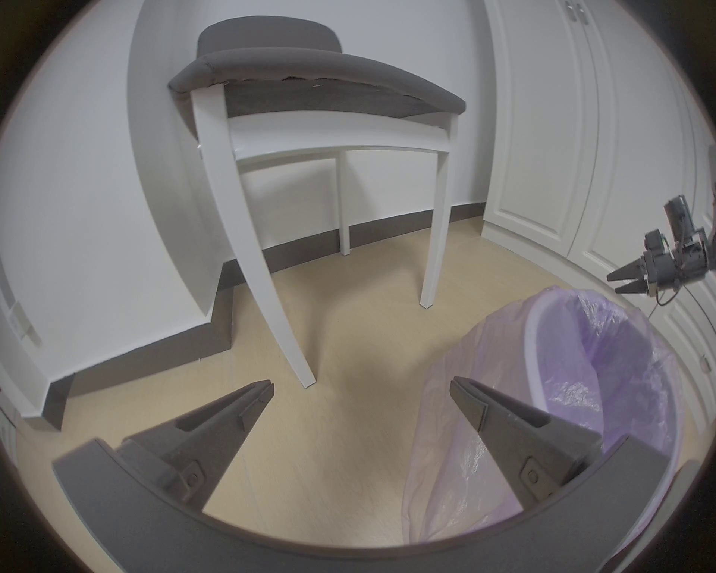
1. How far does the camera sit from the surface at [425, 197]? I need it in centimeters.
The camera sees the surface at [425, 197] at a depth of 81.2 cm.
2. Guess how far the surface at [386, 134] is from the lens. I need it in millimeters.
In camera coordinates, the surface at [386, 134] has a depth of 188 mm.
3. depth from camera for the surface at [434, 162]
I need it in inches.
The distance between the lens and the surface at [434, 162] is 28.9 in.
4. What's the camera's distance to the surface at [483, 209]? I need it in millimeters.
The surface at [483, 209] appears at a camera distance of 1077 mm.
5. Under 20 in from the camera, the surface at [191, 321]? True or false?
true
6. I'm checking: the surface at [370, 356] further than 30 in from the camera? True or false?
false
